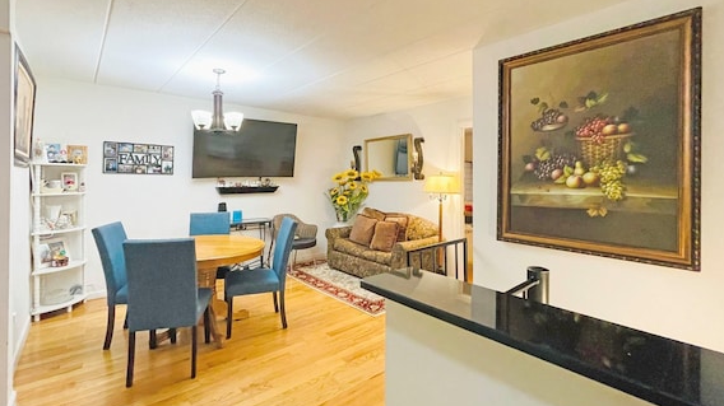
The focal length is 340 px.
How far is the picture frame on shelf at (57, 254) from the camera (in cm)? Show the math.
Edge pixels: (57, 237), (57, 267)
Physical size ≈ 28.6 cm
Apparent size = 267 - 237 = 30 px
Depth = focal length · physical size / apparent size = 340 · 28.6 / 30 = 324.1 cm
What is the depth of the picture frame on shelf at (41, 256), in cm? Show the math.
Edge pixels: (35, 240), (37, 268)
Physical size ≈ 26.7 cm
Apparent size = √((37 - 35)² + (268 - 240)²) = 28 px
Depth = focal length · physical size / apparent size = 340 · 26.7 / 28 = 324.2 cm
